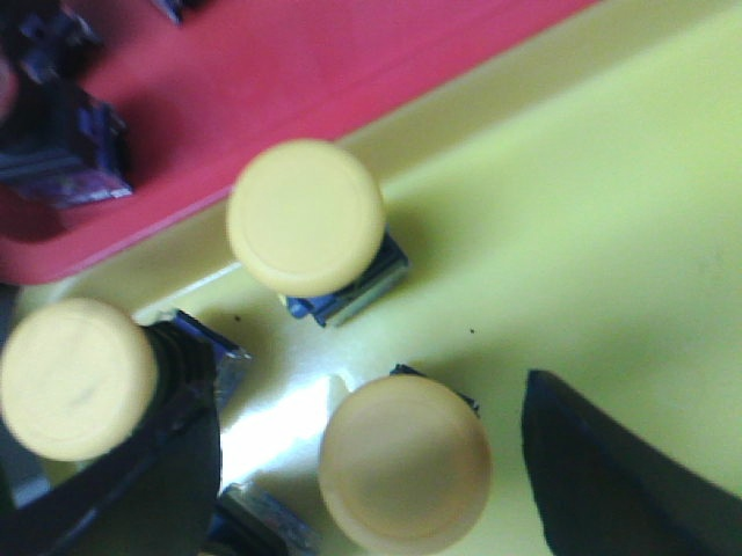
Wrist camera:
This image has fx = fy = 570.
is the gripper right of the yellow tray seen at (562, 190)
no
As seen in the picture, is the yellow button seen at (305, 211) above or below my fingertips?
In the picture, the yellow button seen at (305, 211) is above the fingertips.
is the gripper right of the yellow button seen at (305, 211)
yes
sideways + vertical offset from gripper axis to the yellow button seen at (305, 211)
It's 1.8 centimetres left and 3.5 centimetres up.
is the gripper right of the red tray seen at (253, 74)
yes
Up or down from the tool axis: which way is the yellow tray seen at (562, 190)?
Move up.
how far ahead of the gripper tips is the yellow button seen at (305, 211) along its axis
About 3.5 centimetres, forward only.
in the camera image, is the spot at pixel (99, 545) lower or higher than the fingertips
In the camera image, the spot at pixel (99, 545) appears lower than the fingertips.
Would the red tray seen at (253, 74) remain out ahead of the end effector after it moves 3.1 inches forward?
yes
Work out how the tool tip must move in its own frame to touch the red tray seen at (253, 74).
You'd move 5.0 centimetres left, 6.2 centimetres up and 14.3 centimetres forward.
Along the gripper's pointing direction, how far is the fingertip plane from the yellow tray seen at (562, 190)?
10.9 centimetres more.
